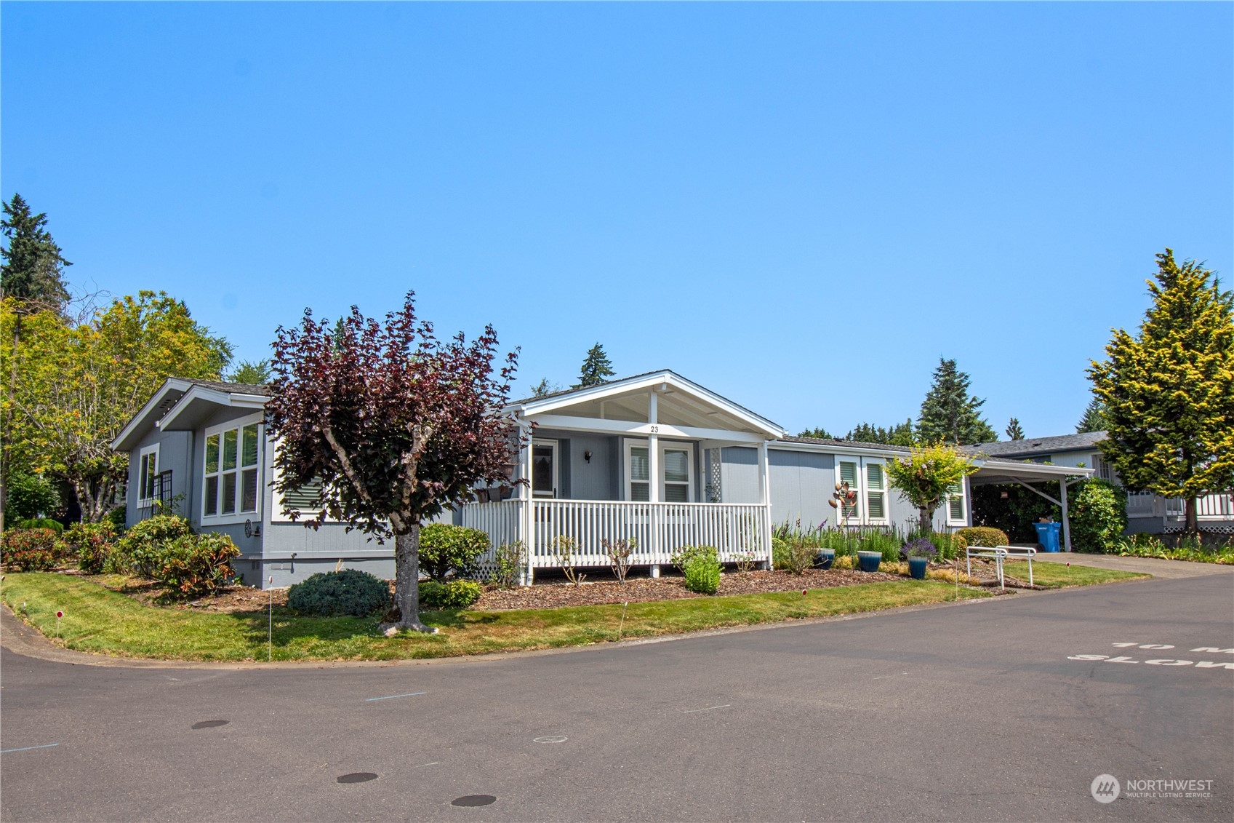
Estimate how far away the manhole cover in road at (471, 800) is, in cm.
507.8
